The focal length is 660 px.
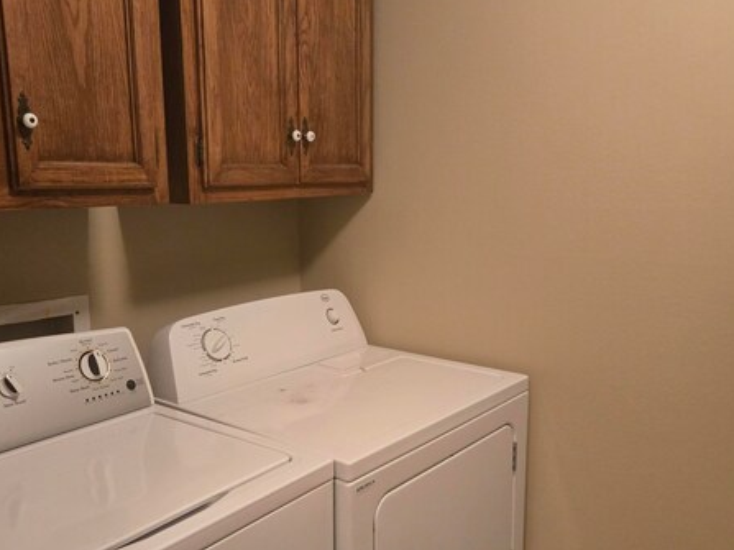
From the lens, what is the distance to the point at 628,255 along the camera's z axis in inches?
65.2

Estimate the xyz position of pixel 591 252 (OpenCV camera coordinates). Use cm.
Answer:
(55, -6, 170)

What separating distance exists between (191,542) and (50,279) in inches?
35.3

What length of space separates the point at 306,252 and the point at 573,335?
0.92m

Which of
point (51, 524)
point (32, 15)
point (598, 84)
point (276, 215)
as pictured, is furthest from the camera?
point (276, 215)

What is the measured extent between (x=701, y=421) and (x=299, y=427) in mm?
940

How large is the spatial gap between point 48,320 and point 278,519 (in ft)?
2.77

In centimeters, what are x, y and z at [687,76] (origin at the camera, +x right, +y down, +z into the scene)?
(70, -43, 154)

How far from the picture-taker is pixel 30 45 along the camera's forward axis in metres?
1.14

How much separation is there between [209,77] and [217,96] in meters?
0.04

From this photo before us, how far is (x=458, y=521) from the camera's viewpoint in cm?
155

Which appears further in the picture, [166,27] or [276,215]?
[276,215]

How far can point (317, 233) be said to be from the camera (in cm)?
222

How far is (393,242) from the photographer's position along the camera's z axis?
2.04 metres

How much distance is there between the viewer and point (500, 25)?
1.76m

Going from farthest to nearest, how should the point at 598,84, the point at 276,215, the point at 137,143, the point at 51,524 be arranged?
1. the point at 276,215
2. the point at 598,84
3. the point at 137,143
4. the point at 51,524

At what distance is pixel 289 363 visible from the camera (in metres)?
1.83

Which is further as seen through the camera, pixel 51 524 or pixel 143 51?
pixel 143 51

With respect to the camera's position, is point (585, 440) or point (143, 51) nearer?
point (143, 51)

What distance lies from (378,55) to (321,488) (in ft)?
4.27

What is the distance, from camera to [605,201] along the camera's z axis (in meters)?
1.67

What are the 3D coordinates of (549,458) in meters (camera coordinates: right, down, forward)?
(0.49, 0.50, 1.83)

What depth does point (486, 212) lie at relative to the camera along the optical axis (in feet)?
6.07
